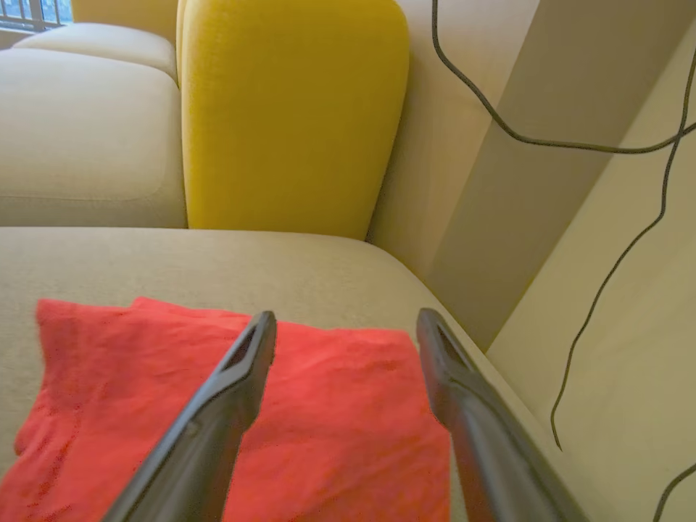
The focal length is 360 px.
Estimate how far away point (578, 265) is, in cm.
50.5
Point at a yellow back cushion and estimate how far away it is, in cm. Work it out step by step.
Location: (293, 109)
Edge pixels: (182, 119), (399, 119)
Apparent span = 399 - 182 = 217 px
Physical span ≈ 30.3 cm
Distance = focal length · physical span / apparent span = 360 · 30.3 / 217 = 50.3 cm
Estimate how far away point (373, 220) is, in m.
0.644
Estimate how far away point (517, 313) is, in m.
0.592
